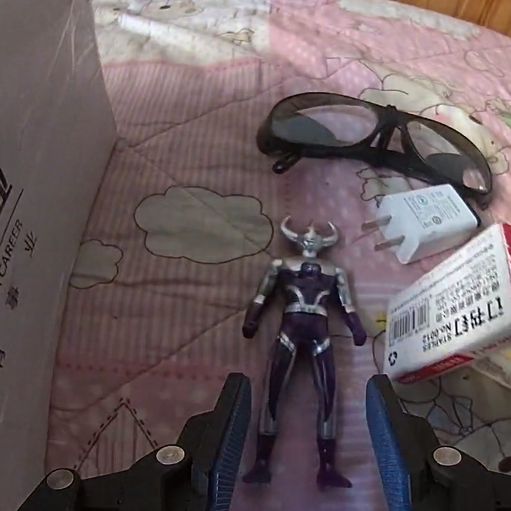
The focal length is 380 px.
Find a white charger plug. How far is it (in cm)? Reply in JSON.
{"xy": [424, 218], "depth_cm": 16.7}
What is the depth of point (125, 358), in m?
0.138
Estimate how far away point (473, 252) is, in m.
0.117
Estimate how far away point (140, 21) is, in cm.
26.4
